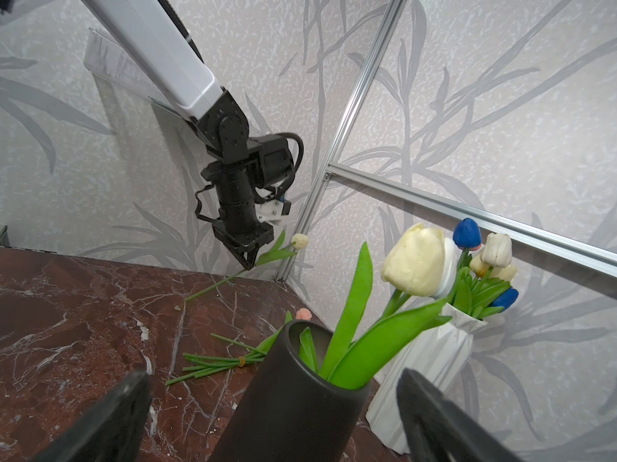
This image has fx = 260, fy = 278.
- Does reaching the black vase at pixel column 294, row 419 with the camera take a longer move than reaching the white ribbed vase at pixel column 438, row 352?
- No
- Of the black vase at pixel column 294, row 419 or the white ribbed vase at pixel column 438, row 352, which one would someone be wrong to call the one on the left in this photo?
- The white ribbed vase
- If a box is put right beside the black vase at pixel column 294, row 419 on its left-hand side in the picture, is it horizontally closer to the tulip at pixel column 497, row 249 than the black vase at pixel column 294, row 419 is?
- No
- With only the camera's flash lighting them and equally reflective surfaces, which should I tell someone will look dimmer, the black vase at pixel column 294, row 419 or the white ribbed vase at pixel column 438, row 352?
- The white ribbed vase
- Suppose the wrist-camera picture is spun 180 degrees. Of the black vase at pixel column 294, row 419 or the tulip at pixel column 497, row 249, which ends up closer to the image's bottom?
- The tulip
